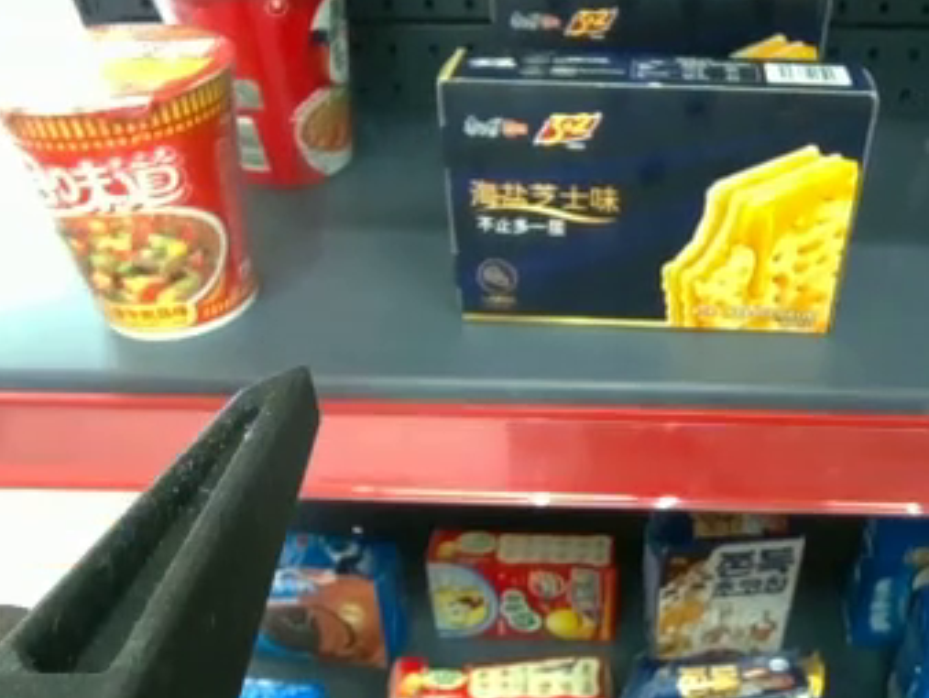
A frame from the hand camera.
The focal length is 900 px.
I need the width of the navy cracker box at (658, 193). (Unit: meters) That'd be about 0.101 meters.
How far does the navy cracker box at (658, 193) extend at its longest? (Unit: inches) Around 6.1 inches long.
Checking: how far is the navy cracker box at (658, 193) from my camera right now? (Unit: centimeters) About 33.4 centimeters.
